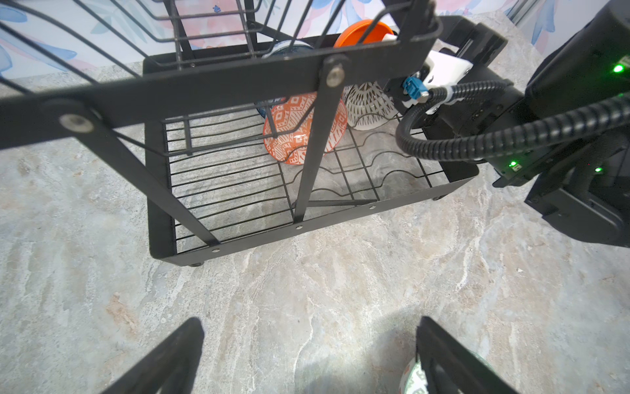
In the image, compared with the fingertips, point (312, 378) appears lower.
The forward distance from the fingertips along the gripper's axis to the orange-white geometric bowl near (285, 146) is 27.2 cm.
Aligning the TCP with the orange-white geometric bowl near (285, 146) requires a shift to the left.
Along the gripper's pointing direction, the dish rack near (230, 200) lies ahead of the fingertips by 22.7 cm.
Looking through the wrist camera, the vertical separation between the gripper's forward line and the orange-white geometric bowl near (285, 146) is 0.7 cm up.
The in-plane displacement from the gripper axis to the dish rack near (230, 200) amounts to 11.1 cm to the left and 5.4 cm down.
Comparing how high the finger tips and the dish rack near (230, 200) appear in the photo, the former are lower.
